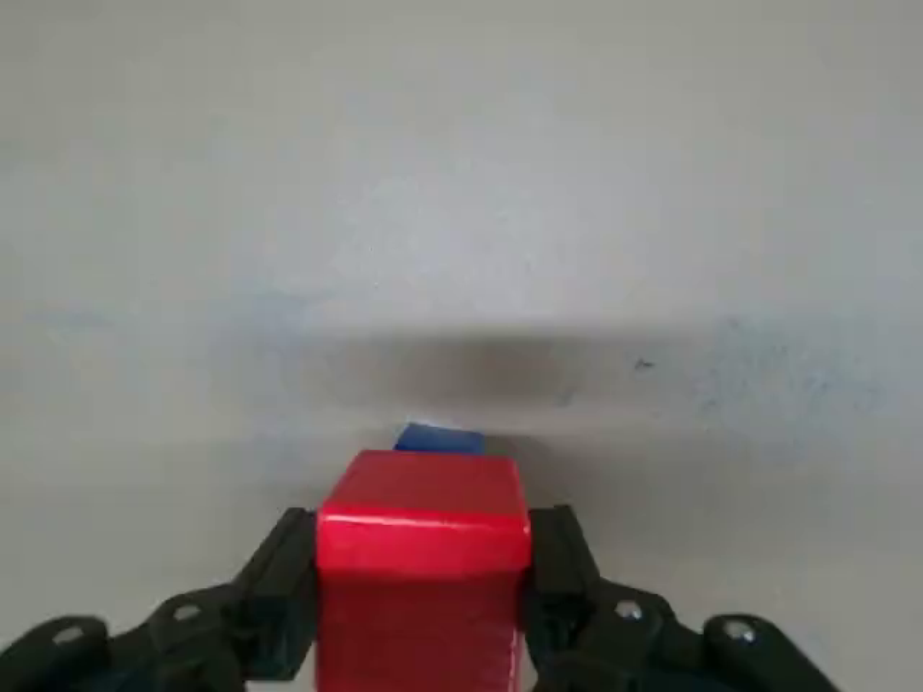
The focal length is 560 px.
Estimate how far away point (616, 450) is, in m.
0.23
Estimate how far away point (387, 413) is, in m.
0.23
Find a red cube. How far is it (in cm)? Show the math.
Location: (424, 541)
Edge pixels: (319, 571), (524, 571)
Size in pixels = 524 - 319 = 205 px
Actual size ≈ 4.4 cm
Distance = focal length * actual size / size in pixels = 560 * 4.4 / 205 = 12.0 cm
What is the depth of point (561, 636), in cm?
10.7
